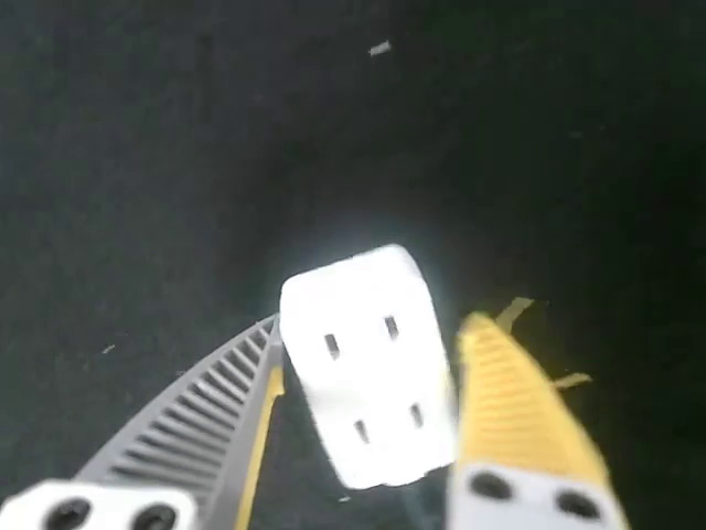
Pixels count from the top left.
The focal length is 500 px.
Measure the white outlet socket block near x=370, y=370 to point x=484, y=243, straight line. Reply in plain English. I get 37 mm.
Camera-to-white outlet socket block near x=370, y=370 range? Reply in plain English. Close to 108 mm.
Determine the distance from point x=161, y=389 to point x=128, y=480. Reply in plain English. approx 43 mm
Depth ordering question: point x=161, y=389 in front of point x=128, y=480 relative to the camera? No
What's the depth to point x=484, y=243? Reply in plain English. Depth: 108 mm.
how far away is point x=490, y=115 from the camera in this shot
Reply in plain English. Approximately 101 mm.
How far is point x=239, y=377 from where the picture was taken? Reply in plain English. It's 102 mm away.
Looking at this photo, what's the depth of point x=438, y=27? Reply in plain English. 97 mm, roughly.
